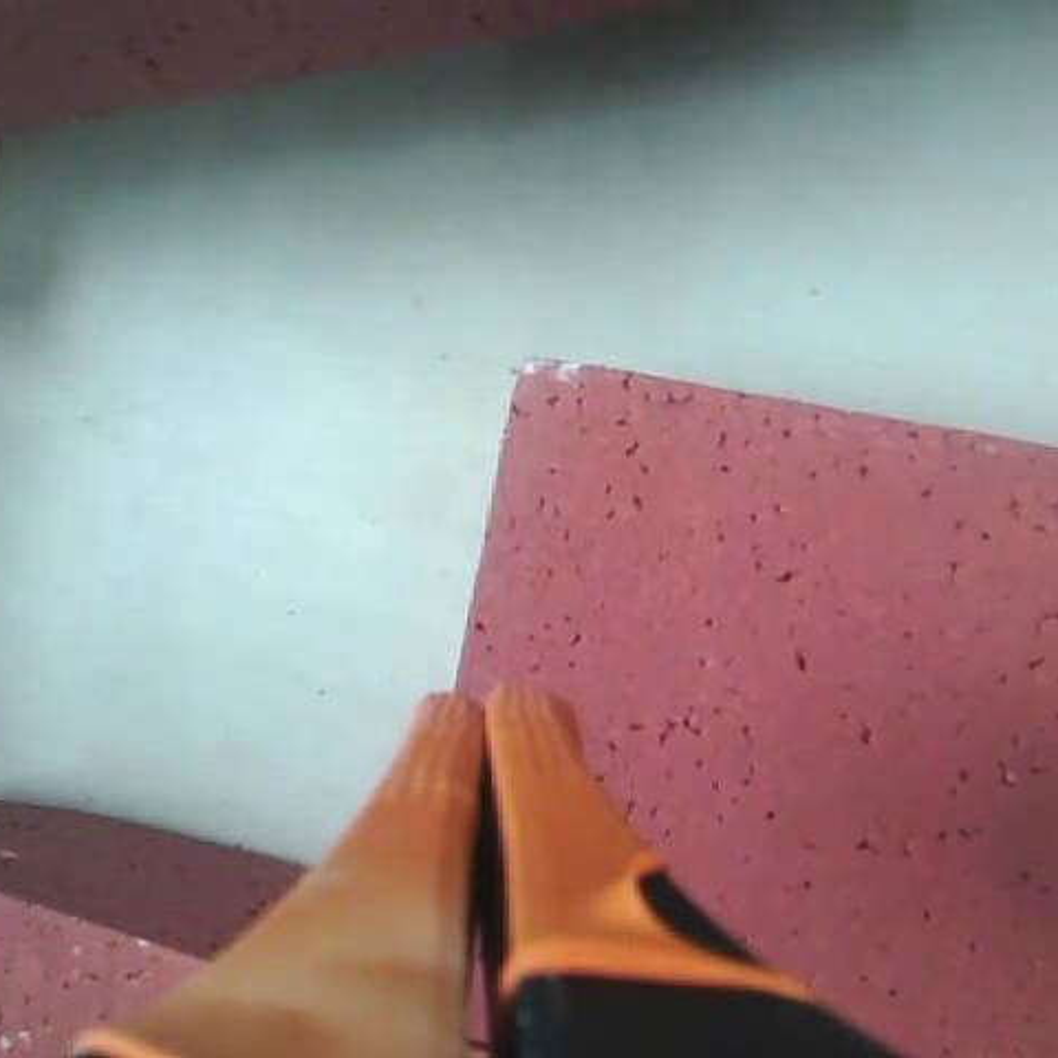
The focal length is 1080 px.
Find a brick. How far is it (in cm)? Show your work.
Location: (878, 662)
Edge pixels: (811, 975), (906, 423)
Apparent size = √((906 - 811)² + (975 - 423)²) = 560 px
Actual size ≈ 9.0 cm
Distance = focal length × actual size / apparent size = 1080 × 9.0 / 560 = 17.4 cm
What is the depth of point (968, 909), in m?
0.172
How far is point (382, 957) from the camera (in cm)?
6.9
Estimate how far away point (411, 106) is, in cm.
24.5
